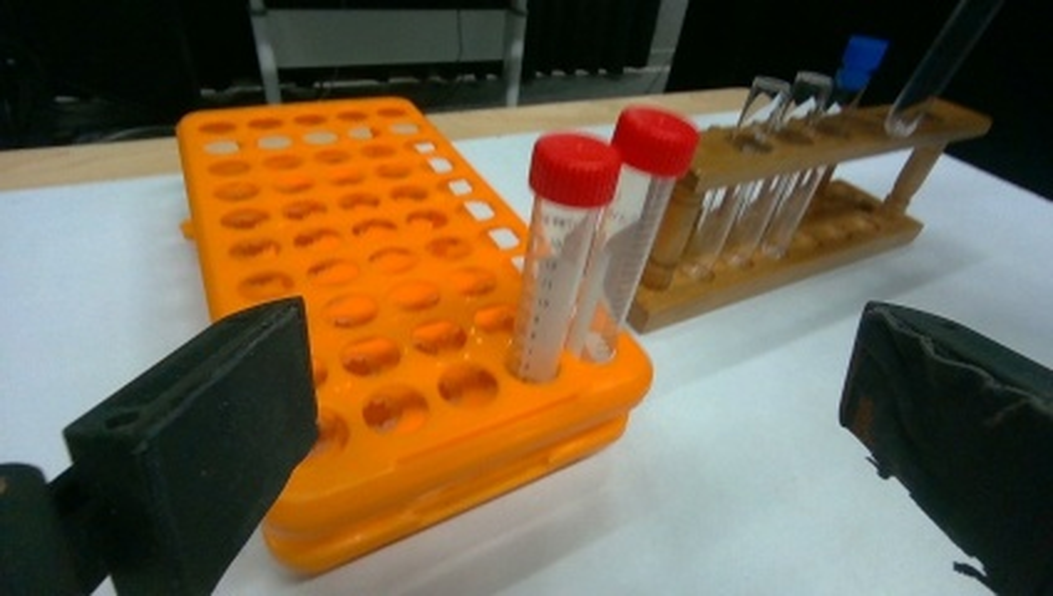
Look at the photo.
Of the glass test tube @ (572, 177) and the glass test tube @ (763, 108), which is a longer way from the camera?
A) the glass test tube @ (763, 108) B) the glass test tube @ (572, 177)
A) the glass test tube @ (763, 108)
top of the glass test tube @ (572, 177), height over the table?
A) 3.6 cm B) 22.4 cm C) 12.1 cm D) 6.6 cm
C) 12.1 cm
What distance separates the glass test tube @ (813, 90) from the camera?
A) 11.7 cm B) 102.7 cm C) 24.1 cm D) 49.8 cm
C) 24.1 cm
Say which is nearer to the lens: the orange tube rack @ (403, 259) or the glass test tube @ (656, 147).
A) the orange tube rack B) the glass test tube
B) the glass test tube
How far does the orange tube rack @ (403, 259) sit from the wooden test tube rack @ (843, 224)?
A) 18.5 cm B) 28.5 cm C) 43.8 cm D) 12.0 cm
B) 28.5 cm
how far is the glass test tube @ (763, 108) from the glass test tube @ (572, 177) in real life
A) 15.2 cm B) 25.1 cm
A) 15.2 cm
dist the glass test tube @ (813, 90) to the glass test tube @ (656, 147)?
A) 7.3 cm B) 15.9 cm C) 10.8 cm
B) 15.9 cm
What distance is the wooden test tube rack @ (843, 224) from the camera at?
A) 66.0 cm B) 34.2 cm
B) 34.2 cm
